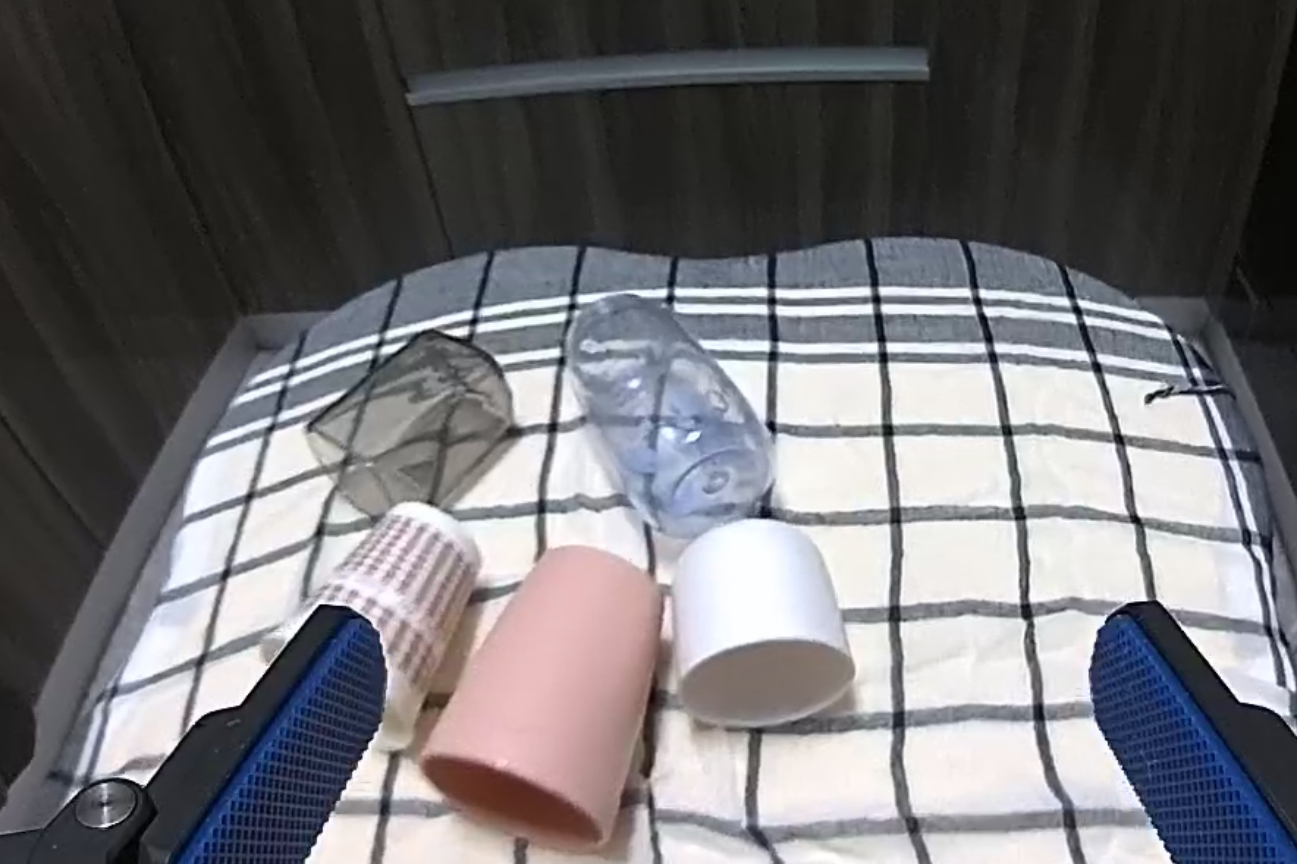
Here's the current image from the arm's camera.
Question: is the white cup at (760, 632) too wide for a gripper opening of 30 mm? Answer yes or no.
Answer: yes

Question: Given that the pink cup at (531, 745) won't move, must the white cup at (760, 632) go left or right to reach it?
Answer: left

